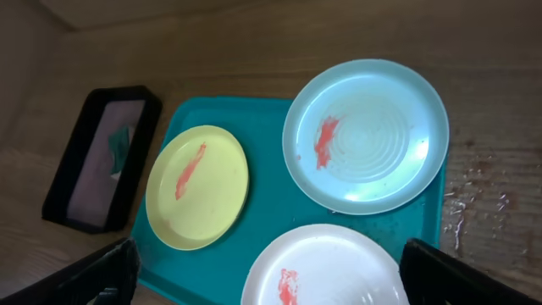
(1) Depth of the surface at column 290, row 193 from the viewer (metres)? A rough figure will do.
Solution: 0.36 m
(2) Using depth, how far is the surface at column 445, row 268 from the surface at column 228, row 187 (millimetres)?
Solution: 345 mm
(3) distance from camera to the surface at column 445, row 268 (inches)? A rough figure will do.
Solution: 3 in
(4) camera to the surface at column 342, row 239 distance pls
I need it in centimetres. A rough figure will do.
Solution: 30 cm
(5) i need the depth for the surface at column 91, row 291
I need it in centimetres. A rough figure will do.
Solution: 7 cm
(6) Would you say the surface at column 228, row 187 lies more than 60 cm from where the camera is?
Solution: No
